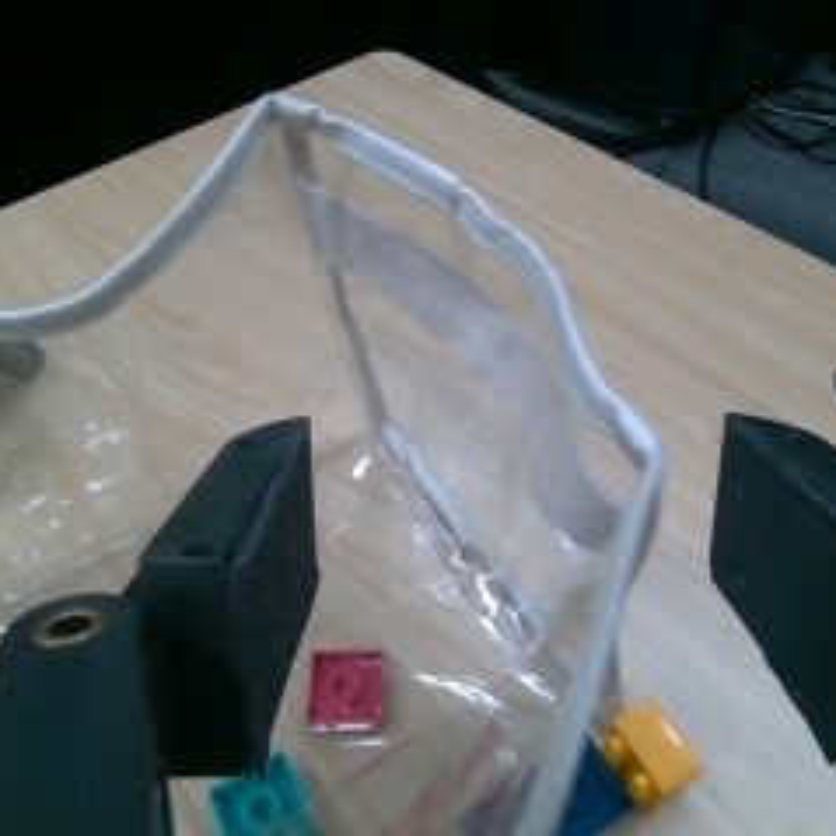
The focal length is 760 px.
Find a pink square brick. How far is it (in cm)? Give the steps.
Pixel: (344, 704)
Opposite edges: (346, 652), (346, 729)
Apparent size = 729 - 652 = 77 px
Real size ≈ 3.1 cm
Depth = focal length · real size / apparent size = 760 · 3.1 / 77 = 30.6 cm
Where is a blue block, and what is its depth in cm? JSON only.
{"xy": [257, 802], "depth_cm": 28.5}
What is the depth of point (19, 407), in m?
0.446
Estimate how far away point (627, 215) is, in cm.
55.2
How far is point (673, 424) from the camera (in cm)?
42.5
